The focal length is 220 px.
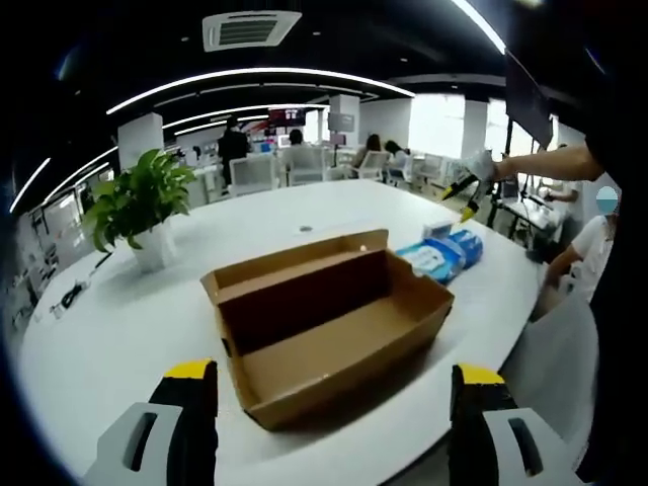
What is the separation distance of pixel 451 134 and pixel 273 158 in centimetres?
402.7

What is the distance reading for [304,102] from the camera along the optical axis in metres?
5.051

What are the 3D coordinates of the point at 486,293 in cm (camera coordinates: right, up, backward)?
(34.9, -6.3, -40.4)

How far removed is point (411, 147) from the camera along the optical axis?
14.873 feet

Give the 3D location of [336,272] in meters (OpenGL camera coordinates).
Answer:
(0.003, -0.011, -0.336)

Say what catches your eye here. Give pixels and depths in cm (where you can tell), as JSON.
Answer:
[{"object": "blue packs", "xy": [446, 253], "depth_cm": 46.8}, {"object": "potted plant", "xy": [143, 203]}, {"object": "brown cardboard shoe box", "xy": [335, 335], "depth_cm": 32.3}]

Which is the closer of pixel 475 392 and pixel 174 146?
pixel 475 392

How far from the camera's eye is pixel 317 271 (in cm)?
31.6

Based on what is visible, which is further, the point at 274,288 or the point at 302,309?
the point at 302,309

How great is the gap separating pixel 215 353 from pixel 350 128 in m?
4.041

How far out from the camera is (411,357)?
0.286 meters

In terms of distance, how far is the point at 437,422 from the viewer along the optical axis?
0.644ft

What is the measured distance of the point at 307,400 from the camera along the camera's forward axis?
7.31 inches

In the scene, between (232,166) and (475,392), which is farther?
(232,166)

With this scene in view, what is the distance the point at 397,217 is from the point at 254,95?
19.629 ft

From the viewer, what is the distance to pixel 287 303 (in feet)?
1.011

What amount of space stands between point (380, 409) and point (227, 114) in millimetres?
6836

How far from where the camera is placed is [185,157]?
12.483 feet
